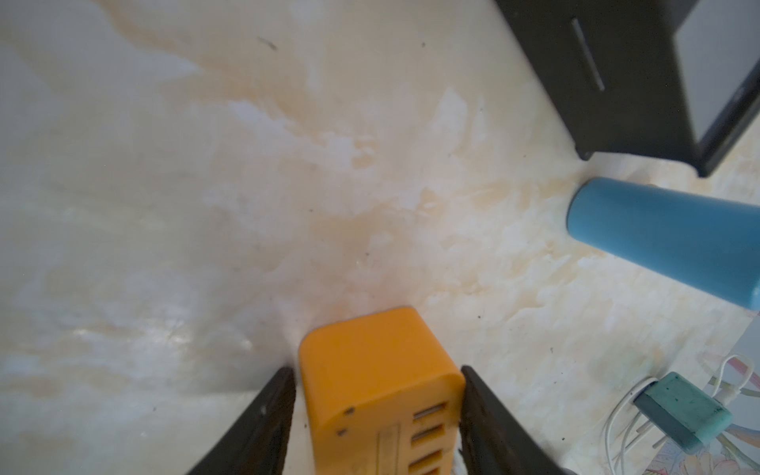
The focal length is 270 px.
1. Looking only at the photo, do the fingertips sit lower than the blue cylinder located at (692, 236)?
yes
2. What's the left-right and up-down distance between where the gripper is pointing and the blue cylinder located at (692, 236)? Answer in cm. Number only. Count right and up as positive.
(10.4, 4.7)
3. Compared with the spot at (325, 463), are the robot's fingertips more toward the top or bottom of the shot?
top
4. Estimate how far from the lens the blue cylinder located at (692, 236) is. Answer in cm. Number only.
8.7
